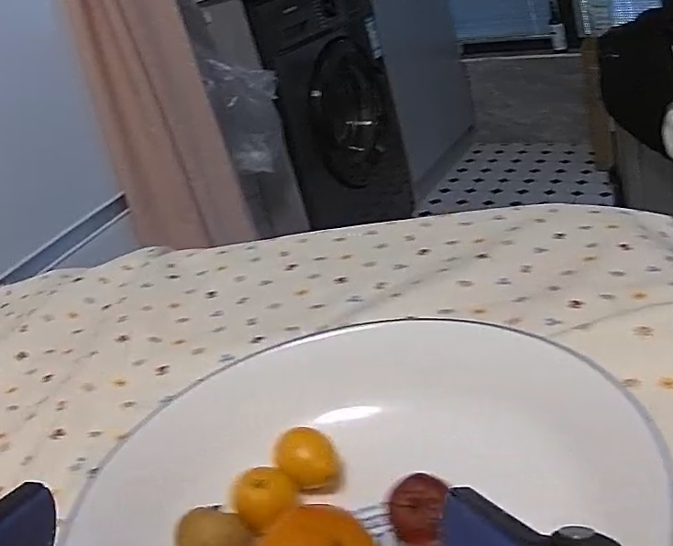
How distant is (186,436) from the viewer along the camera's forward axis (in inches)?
10.57

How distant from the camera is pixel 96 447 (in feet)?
1.056

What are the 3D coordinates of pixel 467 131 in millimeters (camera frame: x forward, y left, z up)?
(2671, -528, 567)

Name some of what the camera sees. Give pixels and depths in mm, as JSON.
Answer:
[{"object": "brownish round fruit", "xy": [213, 539], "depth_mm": 221}, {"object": "small red fruit", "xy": [415, 509], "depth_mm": 214}, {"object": "white plate", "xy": [544, 403], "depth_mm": 245}]

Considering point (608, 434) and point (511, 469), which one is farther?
point (511, 469)

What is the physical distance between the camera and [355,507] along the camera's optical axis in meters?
0.246

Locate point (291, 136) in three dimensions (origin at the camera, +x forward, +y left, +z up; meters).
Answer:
(1.667, 0.107, 0.336)

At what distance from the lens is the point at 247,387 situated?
0.285 m

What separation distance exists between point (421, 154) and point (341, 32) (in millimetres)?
600

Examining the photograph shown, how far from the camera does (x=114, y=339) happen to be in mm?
406

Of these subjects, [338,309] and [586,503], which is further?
[338,309]

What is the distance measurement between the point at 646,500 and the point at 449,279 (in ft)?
0.700

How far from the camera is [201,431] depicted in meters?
0.272

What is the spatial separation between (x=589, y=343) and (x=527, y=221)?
6.26 inches

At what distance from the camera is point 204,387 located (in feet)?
0.928

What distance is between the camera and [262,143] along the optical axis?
1.535m

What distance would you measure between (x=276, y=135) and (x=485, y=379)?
1361mm
